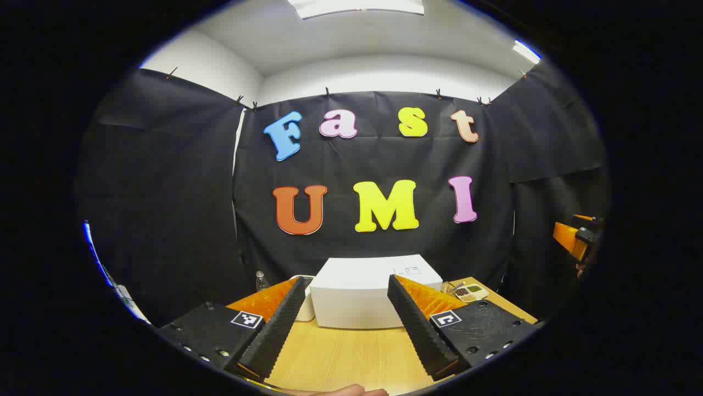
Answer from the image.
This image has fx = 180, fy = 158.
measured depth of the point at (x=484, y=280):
75.8 centimeters
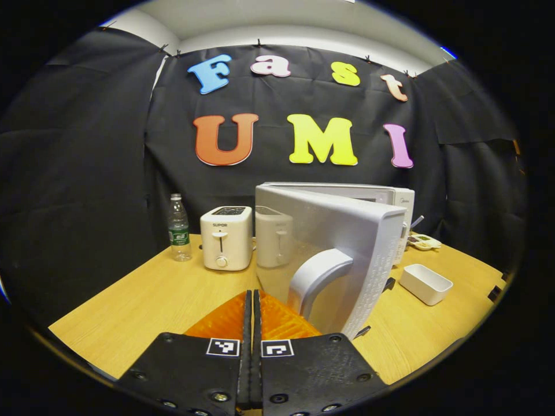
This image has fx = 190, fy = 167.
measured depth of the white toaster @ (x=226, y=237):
41.8 centimeters
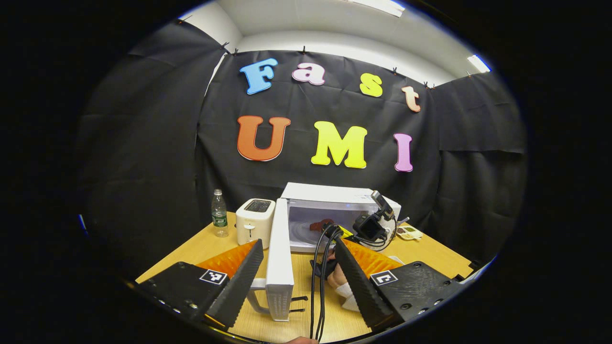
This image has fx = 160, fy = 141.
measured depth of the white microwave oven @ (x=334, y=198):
46.9 centimeters
